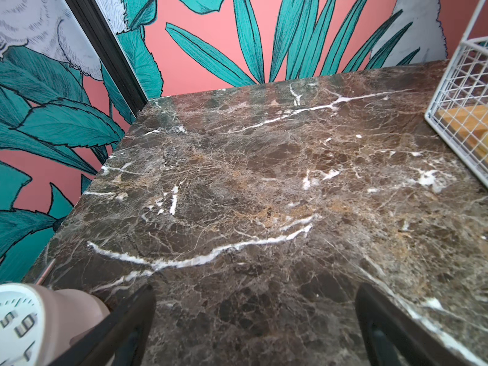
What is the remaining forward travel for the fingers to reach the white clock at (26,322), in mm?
13 mm
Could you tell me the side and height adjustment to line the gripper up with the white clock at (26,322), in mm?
140 mm to the left, 44 mm down
